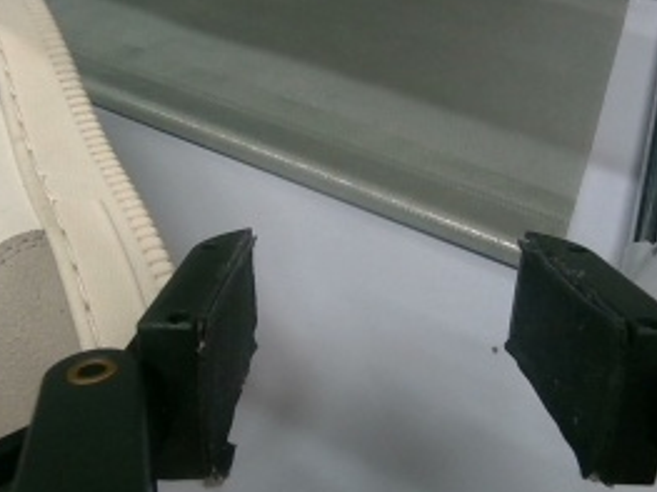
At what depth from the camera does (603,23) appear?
30.1 centimetres

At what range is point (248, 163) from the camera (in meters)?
0.219

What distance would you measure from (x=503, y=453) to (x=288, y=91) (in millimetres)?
174

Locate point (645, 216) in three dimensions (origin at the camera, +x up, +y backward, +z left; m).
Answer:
(0.011, -0.200, -0.118)

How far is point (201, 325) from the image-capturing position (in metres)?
0.070

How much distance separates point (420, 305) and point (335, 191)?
56mm

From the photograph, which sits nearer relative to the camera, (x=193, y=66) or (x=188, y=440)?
(x=188, y=440)

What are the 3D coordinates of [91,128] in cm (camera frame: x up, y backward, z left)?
(2.8, -13.1, 5.7)

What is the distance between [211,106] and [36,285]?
0.483ft

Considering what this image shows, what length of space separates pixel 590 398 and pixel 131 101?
0.215m

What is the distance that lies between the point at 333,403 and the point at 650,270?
10.4 cm

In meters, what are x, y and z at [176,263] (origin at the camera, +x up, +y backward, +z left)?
(-0.006, -0.185, 0.052)

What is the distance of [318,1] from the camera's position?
302 millimetres

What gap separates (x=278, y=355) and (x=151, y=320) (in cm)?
9.7

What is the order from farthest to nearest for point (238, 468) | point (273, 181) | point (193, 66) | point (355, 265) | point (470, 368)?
point (193, 66) → point (273, 181) → point (355, 265) → point (470, 368) → point (238, 468)

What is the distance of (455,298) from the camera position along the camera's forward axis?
7.12 inches

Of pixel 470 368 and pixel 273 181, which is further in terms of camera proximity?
pixel 273 181

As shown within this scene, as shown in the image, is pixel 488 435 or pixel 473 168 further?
pixel 473 168

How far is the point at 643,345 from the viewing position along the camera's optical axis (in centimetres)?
6.9

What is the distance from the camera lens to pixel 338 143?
0.224 meters

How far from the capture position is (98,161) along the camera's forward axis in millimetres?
126

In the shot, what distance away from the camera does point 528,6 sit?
1.017 feet

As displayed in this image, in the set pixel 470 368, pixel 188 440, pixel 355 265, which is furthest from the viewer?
pixel 355 265
